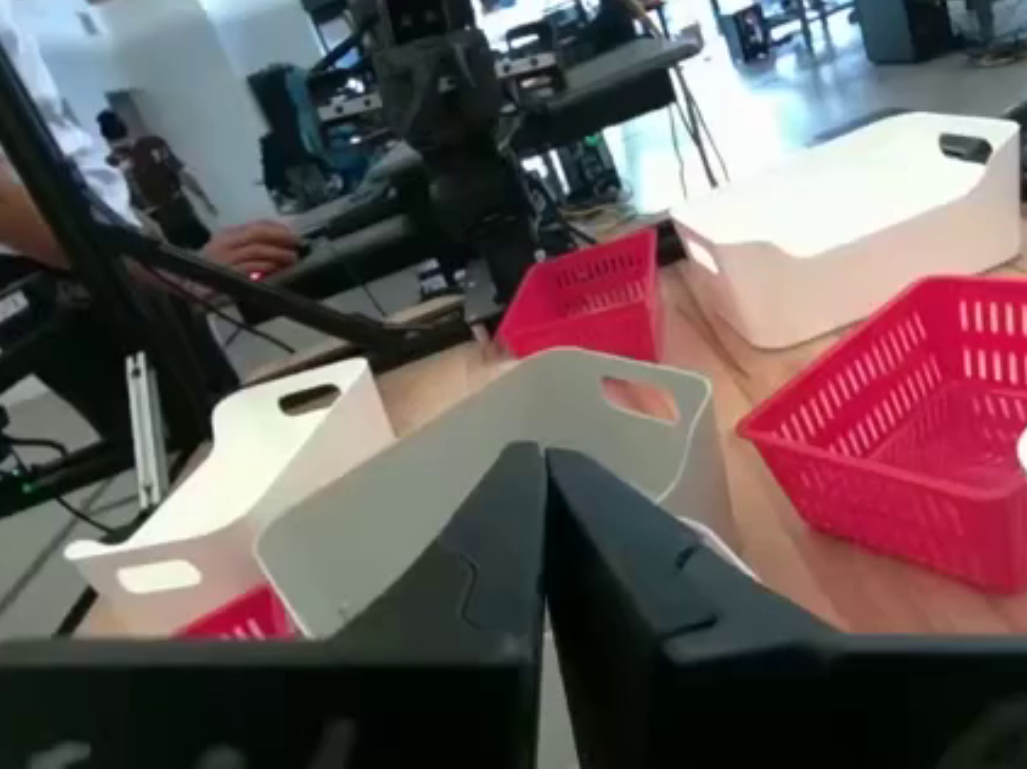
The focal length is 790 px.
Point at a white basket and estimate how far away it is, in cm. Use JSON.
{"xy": [178, 570], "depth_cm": 42.5}
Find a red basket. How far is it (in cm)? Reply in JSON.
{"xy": [887, 431], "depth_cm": 38.9}
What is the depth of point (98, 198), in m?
0.724
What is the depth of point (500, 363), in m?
0.675
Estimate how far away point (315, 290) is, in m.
1.170
